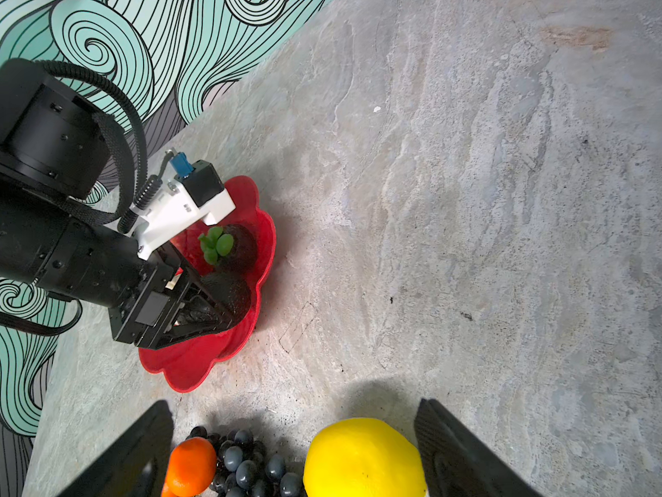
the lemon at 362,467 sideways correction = right 4.5 centimeters
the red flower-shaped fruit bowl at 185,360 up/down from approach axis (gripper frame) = down 17.9 centimeters
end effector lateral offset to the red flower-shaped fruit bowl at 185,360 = left 12.7 centimeters
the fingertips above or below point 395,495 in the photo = above
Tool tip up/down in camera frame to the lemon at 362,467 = down
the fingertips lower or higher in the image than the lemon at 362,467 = higher
